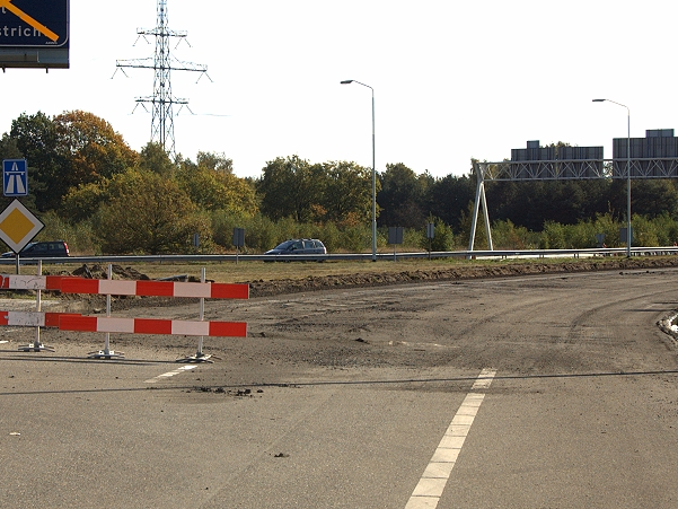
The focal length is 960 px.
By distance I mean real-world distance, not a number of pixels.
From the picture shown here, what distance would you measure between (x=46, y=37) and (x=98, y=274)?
9282mm

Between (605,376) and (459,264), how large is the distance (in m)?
37.0

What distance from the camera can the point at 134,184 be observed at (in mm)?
63226

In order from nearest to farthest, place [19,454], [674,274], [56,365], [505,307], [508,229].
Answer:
[19,454], [56,365], [505,307], [674,274], [508,229]

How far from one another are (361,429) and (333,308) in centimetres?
1645

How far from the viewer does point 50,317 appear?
1482 cm

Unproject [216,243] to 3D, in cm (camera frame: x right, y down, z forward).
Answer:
(-890, -81, 6896)

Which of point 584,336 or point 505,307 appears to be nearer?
point 584,336

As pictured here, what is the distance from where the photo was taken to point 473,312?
25.2 metres

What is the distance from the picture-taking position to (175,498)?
6811 mm

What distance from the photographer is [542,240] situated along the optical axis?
76218 millimetres

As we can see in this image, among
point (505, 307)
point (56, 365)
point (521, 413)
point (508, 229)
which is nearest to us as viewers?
point (521, 413)

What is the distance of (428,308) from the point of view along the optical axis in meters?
26.3

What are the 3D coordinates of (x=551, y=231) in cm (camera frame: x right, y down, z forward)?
(1674, -179, 7668)

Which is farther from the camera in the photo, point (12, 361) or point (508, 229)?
point (508, 229)

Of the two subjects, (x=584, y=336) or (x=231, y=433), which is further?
(x=584, y=336)

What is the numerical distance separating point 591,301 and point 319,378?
18.3m

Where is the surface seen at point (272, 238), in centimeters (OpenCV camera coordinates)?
(-468, -111, 6709)

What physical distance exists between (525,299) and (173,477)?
23823 mm

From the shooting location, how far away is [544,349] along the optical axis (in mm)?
17272

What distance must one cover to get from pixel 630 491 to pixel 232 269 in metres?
39.8

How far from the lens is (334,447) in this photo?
342 inches

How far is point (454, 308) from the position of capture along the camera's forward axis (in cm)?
2632
